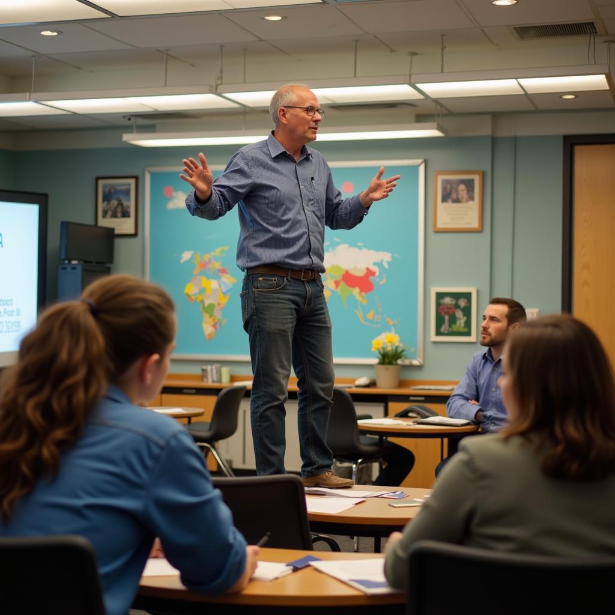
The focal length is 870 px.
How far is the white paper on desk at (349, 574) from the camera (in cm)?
176.2
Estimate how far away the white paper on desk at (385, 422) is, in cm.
535.2
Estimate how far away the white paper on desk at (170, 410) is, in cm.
639.8
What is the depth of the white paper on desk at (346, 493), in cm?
289.6
